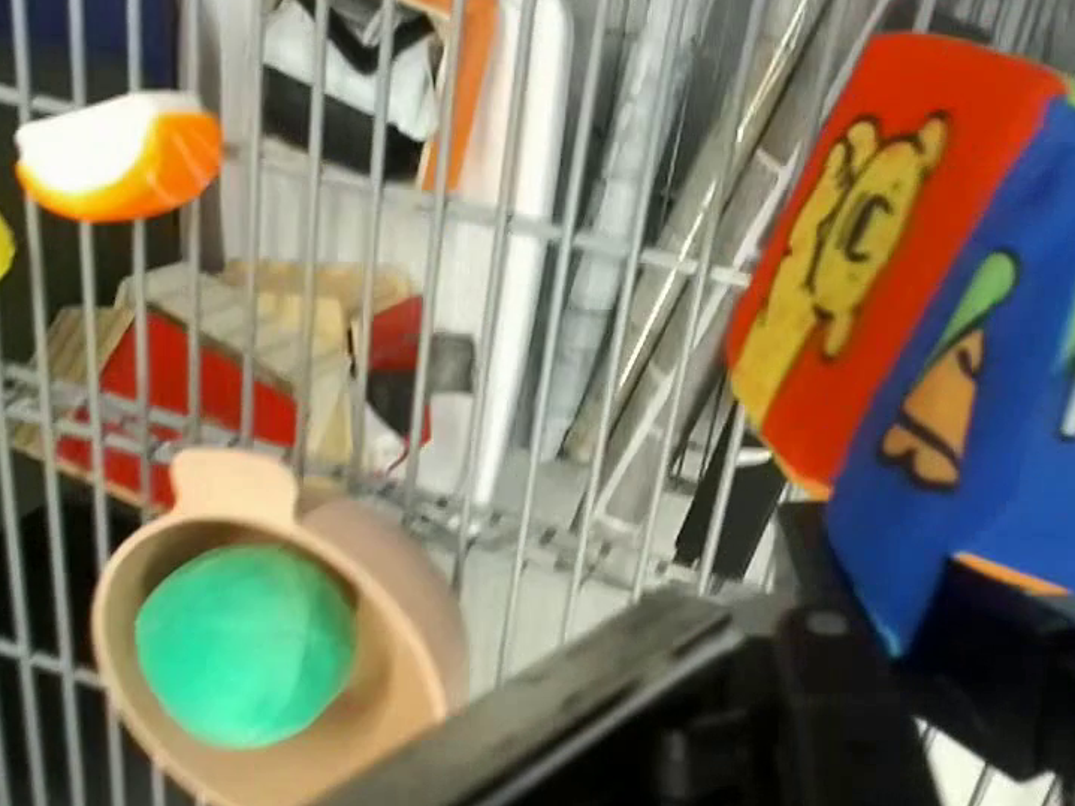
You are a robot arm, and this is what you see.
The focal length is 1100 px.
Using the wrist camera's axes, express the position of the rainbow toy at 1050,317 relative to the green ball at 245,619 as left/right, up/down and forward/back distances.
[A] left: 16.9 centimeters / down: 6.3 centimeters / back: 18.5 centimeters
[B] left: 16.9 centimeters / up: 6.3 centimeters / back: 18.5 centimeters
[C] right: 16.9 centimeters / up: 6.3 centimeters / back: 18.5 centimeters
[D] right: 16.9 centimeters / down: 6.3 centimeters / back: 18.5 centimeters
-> C
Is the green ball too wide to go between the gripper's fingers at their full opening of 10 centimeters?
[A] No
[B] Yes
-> A
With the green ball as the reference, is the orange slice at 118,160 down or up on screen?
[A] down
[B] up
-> B
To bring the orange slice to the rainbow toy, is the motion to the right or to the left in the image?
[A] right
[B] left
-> A
